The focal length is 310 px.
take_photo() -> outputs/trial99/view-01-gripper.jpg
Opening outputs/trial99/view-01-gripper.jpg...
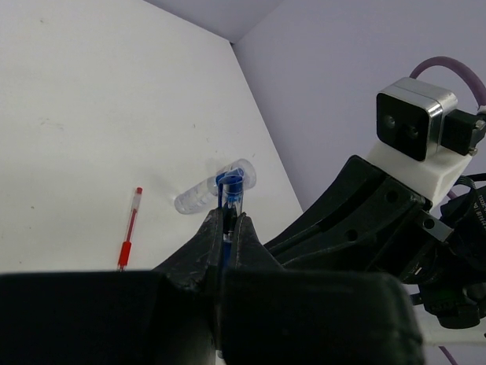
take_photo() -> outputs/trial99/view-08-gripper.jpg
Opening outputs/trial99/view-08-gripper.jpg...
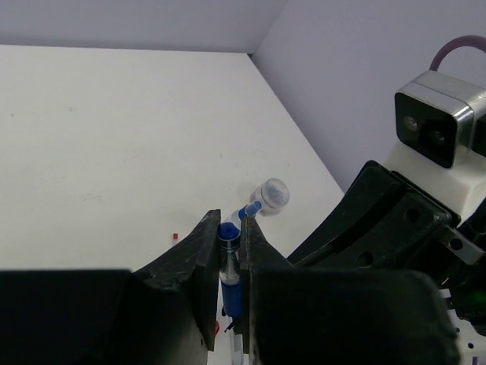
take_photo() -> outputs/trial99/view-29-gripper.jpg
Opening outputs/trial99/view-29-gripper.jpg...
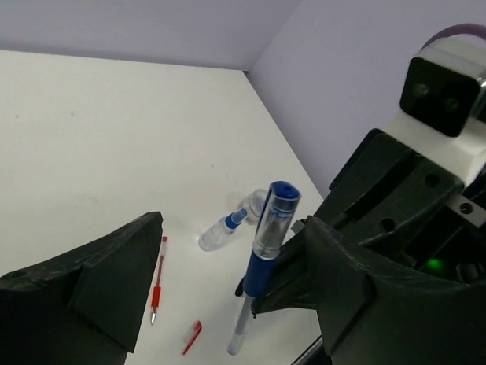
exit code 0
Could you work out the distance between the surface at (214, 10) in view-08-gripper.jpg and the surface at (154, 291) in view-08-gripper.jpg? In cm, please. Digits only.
77.3
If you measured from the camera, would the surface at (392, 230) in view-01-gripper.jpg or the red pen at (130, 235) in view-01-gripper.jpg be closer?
surface at (392, 230) in view-01-gripper.jpg
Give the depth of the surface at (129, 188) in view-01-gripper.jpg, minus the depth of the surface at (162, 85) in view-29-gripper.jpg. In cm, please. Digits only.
-28.2
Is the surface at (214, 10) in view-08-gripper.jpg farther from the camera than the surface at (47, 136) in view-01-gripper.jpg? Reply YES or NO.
YES
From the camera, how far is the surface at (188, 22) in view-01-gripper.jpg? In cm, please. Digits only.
74.9
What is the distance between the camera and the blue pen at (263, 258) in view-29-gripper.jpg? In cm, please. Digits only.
12.7
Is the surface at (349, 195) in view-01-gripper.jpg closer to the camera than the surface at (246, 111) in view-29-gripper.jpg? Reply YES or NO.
YES
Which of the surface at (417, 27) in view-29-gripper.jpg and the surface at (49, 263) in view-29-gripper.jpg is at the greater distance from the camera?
surface at (417, 27) in view-29-gripper.jpg
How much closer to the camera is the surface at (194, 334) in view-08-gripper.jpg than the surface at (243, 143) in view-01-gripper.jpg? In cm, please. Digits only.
64.2
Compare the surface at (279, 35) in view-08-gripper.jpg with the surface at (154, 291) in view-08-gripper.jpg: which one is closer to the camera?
surface at (154, 291) in view-08-gripper.jpg
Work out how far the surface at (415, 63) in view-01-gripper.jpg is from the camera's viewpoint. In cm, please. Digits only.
67.0
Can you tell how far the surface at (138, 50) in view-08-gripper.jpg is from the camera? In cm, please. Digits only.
66.8
